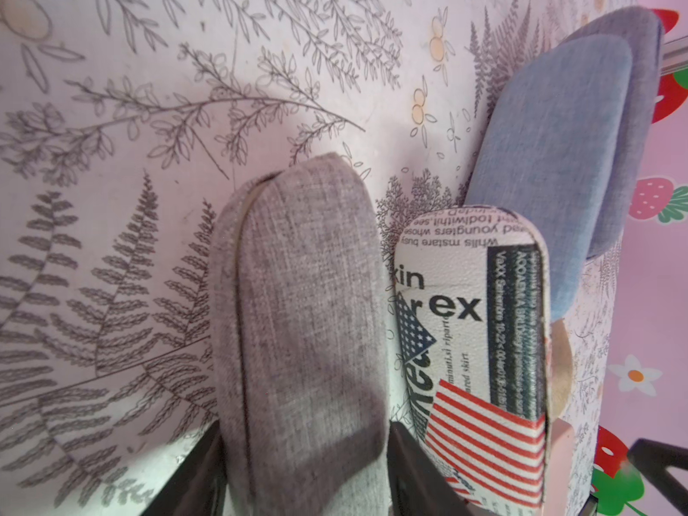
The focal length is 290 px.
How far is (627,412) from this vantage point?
0.547 meters

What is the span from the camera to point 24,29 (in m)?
0.064

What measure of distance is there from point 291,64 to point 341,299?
85 millimetres

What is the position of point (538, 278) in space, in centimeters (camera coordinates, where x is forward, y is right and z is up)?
(11.3, 7.0, -0.7)

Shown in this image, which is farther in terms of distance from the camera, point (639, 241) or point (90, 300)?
point (639, 241)

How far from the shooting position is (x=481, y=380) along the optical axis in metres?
0.130

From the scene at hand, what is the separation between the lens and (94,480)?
77 millimetres

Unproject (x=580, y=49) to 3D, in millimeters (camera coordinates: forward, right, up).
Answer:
(161, 118, 98)

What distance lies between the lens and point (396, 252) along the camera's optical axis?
14.5cm

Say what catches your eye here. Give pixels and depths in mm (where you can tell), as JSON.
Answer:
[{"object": "closed grey fabric glasses case", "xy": [306, 291]}, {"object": "floral-patterned counter", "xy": [92, 133], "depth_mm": 73}]

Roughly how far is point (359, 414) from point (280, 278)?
0.050m

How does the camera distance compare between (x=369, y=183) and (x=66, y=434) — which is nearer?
(x=66, y=434)

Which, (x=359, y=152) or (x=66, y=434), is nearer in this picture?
(x=66, y=434)

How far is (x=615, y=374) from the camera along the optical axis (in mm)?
558

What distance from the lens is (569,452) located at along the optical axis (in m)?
0.294

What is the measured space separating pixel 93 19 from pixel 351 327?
10.7cm

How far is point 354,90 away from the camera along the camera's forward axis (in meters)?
0.130

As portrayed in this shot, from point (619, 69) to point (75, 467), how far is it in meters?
0.261
